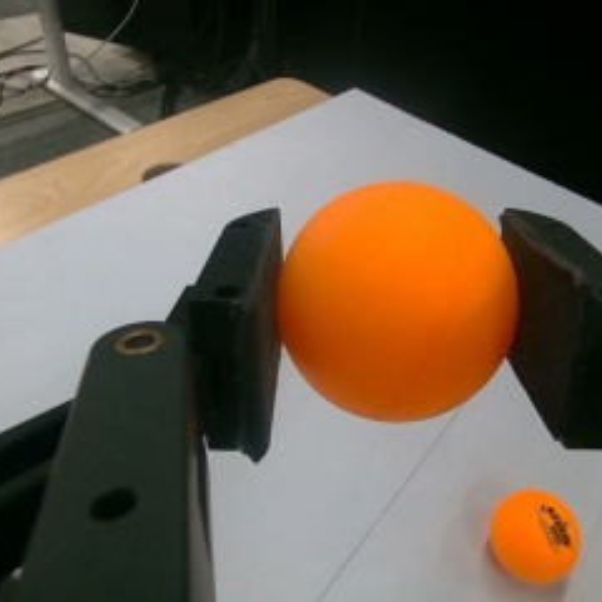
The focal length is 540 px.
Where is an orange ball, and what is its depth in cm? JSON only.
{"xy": [397, 289], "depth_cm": 9.4}
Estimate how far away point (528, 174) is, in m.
0.55
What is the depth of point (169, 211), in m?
0.42
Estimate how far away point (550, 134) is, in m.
1.24
